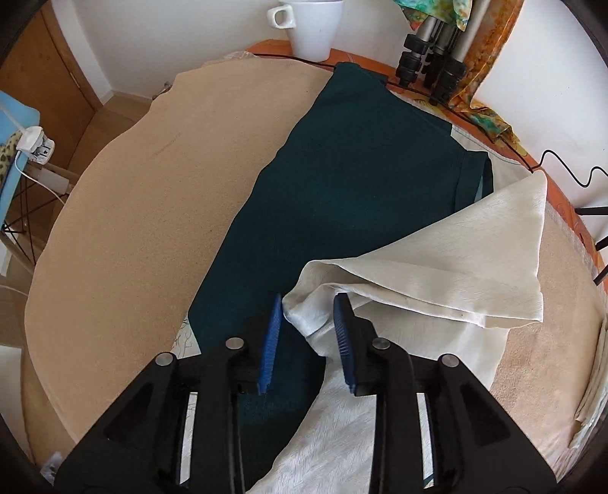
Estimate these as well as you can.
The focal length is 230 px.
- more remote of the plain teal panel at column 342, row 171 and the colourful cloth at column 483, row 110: the colourful cloth
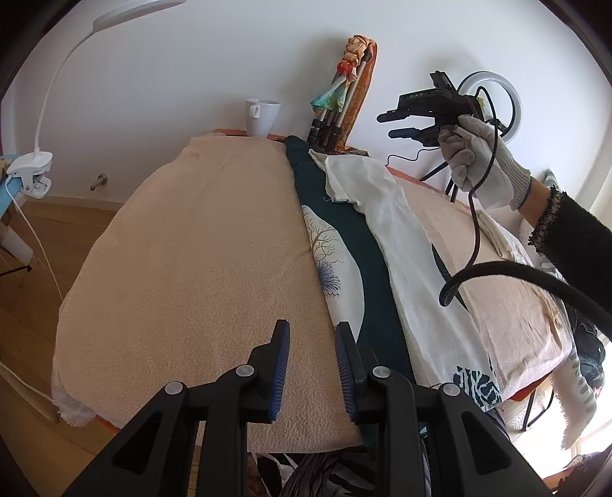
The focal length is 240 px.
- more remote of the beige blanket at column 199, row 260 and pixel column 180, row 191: pixel column 180, row 191
